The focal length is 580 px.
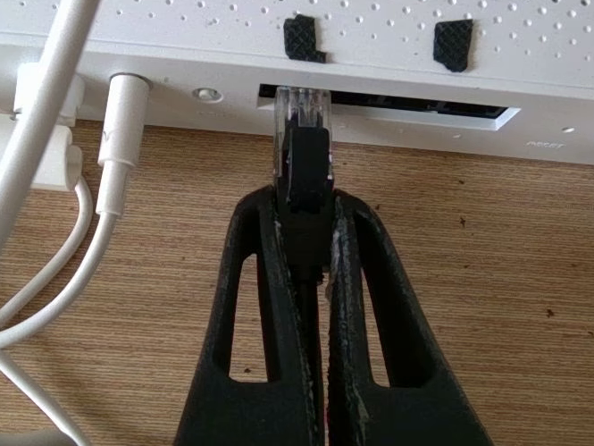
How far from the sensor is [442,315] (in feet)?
0.450

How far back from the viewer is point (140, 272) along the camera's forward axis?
0.129 meters

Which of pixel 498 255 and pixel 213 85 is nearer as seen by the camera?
pixel 213 85

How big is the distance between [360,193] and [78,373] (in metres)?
0.077

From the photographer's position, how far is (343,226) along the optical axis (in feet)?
0.367

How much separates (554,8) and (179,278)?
9.7 cm

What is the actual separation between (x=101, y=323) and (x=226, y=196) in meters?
0.041

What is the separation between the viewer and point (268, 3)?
0.379 ft

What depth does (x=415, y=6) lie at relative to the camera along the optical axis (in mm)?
119

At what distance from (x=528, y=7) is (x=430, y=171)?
0.136ft

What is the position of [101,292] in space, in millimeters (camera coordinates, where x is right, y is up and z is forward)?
(-44, -16, 127)

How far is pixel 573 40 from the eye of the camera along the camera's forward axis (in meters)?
0.122

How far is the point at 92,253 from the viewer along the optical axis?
110 millimetres

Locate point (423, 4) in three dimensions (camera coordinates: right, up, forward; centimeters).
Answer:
(2.5, 4.4, 12.0)

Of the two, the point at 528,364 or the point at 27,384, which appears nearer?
the point at 27,384

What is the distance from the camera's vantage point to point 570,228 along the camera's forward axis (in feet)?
0.477

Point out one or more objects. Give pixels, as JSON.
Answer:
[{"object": "ethernet cable", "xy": [305, 164]}]
